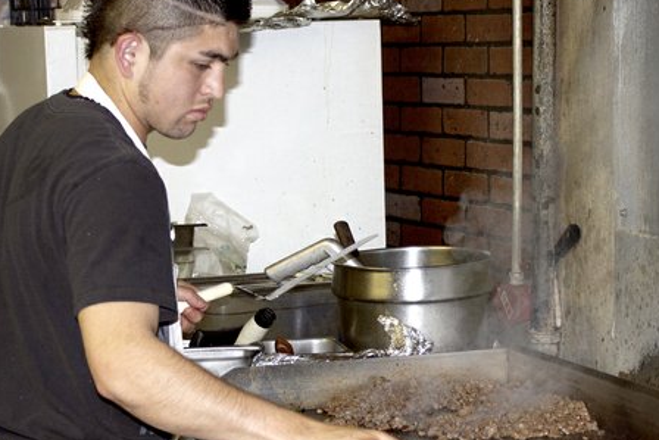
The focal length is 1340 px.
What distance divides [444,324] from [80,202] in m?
1.47

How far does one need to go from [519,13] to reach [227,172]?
1170 millimetres

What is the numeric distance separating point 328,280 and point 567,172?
2.84 feet

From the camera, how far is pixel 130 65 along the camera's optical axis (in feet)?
8.34

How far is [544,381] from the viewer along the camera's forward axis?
315 cm

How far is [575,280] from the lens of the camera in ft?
12.4

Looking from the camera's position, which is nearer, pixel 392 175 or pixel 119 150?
pixel 119 150

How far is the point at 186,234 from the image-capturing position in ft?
14.0

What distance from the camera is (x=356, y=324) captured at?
350 cm

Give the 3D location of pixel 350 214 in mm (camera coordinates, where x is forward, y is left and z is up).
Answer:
(4542, -73, 20)

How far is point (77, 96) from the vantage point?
2.54m

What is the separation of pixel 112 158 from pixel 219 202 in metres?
2.13

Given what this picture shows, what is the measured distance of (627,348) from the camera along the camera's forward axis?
3568mm

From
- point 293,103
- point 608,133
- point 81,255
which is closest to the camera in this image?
point 81,255

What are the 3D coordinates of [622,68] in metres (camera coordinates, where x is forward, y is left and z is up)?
(3.53, -0.78, 0.40)

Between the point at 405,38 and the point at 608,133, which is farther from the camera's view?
the point at 405,38

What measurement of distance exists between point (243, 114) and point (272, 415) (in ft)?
7.63

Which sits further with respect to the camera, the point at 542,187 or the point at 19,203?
the point at 542,187

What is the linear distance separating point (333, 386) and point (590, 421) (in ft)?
2.06

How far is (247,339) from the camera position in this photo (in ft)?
11.7

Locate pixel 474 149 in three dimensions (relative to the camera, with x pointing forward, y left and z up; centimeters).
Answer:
(422, -46, 22)

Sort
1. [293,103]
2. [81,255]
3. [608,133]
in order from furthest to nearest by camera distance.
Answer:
1. [293,103]
2. [608,133]
3. [81,255]

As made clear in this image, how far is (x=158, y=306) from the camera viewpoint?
2.22 metres
